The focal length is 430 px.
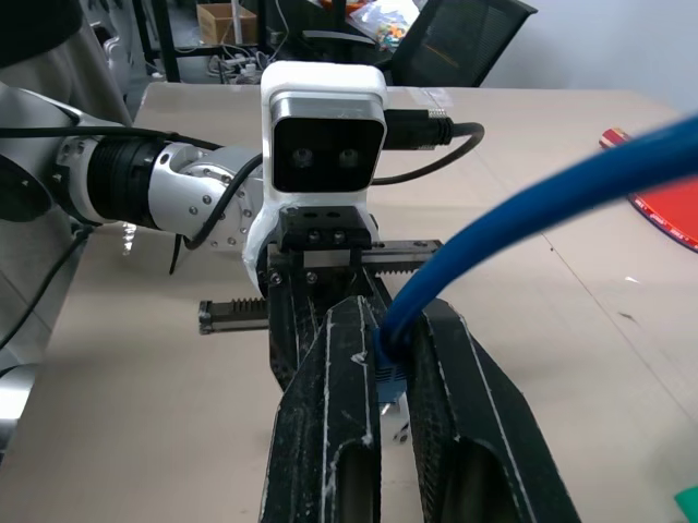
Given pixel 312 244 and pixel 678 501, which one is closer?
pixel 312 244

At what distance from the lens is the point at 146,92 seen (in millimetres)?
571

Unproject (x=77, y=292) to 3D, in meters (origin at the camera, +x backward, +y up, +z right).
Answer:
(-0.284, -0.018, -0.173)

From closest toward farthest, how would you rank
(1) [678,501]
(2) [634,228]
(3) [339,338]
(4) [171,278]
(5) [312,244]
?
(3) [339,338] < (5) [312,244] < (1) [678,501] < (4) [171,278] < (2) [634,228]

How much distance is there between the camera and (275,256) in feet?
0.549

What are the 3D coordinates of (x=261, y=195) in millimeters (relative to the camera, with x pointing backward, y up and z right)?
(-251, 41, -46)

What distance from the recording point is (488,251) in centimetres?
6.1

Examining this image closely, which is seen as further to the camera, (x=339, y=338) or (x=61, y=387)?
(x=61, y=387)

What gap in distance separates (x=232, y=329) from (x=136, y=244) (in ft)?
0.620

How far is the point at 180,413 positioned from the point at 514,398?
0.683 ft

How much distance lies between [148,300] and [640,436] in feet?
1.027

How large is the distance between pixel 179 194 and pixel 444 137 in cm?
15.4

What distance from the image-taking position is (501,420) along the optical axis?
6.1 cm

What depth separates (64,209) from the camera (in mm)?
270

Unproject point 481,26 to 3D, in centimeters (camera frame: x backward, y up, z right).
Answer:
(-90.4, 50.9, 30.1)

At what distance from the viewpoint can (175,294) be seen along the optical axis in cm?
28.9

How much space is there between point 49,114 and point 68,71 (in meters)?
0.496

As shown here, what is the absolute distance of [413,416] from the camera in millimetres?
75

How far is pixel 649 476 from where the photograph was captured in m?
0.230

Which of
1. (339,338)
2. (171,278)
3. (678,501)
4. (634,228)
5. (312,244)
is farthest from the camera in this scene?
(634,228)

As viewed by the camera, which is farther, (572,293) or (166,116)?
(166,116)

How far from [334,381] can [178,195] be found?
21.4cm

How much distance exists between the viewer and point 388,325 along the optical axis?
7.9cm
